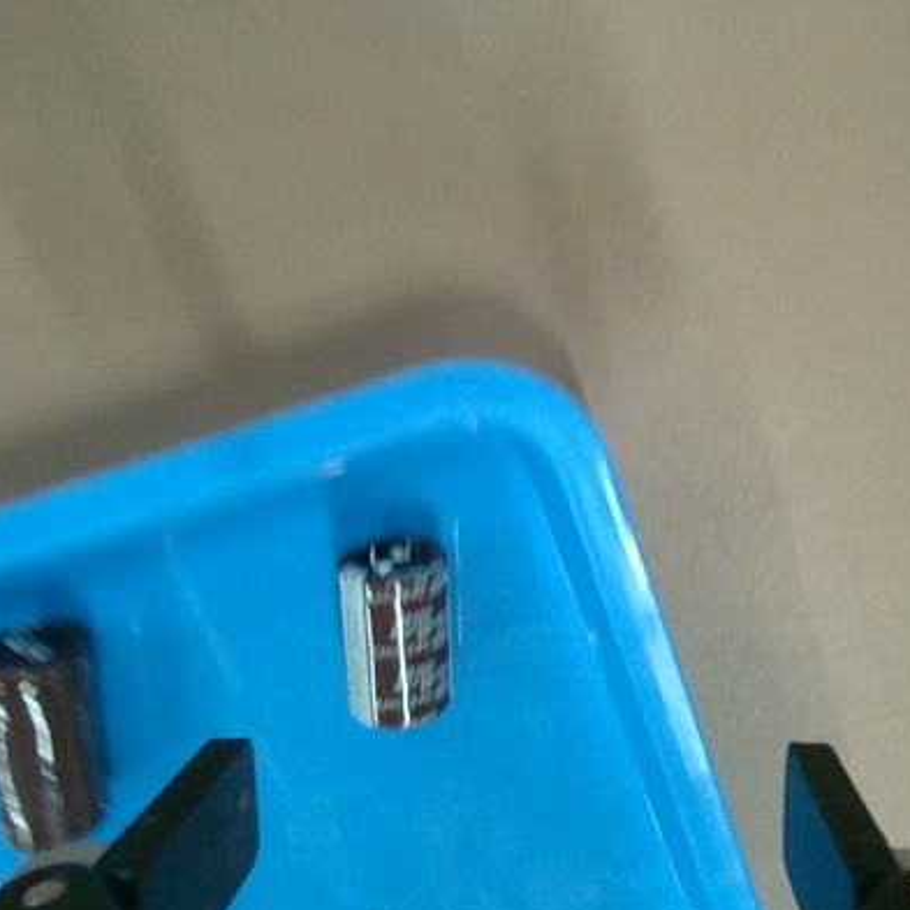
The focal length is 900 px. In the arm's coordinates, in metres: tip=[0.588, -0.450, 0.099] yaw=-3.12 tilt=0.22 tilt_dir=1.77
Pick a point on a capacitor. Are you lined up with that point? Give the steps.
Capacitor: pixel (392, 580)
Where the gripper would land: (526, 558)
Gap right in the image ≈ -0.036 m
Gap up in the image ≈ 0.004 m
Image right, in the arm's axes = (cos(yaw), sin(yaw)) = (cos(-3.12), sin(-3.12)) = (-1.000, -0.022)
Image up, in the arm's axes = (-sin(yaw), cos(yaw)) = (0.022, -1.000)
Move = gap right · image right + gap up · image up = -0.036 · (-1.000, -0.022) + 0.004 · (0.022, -1.000) = (0.036, -0.003) m
New position = tip + move = (0.588, -0.450) + (0.036, -0.003) = (0.624, -0.453) m
Distance to move = √(0.036² + (-0.003)²) = 0.036 m
Lined up (within 0.02 m)? 0.036 ≥ 0.02, so no
